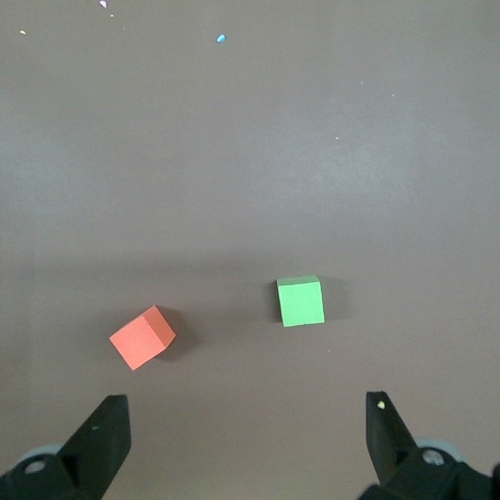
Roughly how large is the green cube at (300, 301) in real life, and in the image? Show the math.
Real span ≈ 6.6 cm
Opposite edges: (298, 278), (303, 324)
Span in the image = sqrt((303 - 298)^2 + (324 - 278)^2) = 46 px
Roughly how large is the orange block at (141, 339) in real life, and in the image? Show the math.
Real span ≈ 7.8 cm
Opposite edges: (121, 354), (166, 322)
Span in the image = sqrt((166 - 121)^2 + (354 - 322)^2) = 55 px
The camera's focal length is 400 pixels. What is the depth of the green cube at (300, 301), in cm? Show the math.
Depth = focal length * real span / span in the image = 400 * 6.6 / 46 = 57.4 cm
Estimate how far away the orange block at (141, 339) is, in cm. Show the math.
Depth = focal length * real span / span in the image = 400 * 7.8 / 55 = 56.7 cm
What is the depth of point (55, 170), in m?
0.605
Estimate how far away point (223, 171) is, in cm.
60.2
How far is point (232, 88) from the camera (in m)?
0.587
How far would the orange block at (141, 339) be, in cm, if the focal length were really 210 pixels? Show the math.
Depth = focal length * real span / span in the image = 210 * 7.8 / 55 = 29.8 cm
